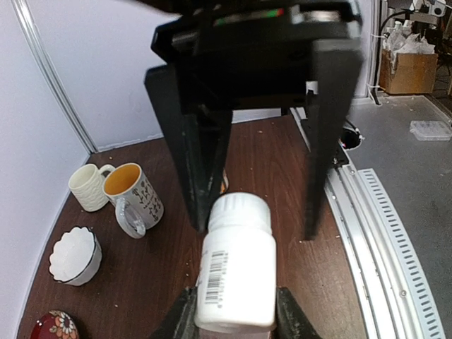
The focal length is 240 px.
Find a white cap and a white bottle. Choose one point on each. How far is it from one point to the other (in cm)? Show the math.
White cap: pixel (241, 208), depth ≈ 10.0 cm
White bottle: pixel (237, 275), depth ≈ 7.9 cm
Gap across the image ≈ 2.1 cm
Depth gap = 10.0 − 7.9 = 2.1 cm
Total distance = √(gap across the image² + depth gap²) = √(2.1² + 2.1²) = 3.0 cm
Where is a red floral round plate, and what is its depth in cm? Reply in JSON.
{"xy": [55, 325], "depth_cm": 32.1}
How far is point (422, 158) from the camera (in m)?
0.456
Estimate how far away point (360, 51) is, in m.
0.070
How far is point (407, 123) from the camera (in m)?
0.556
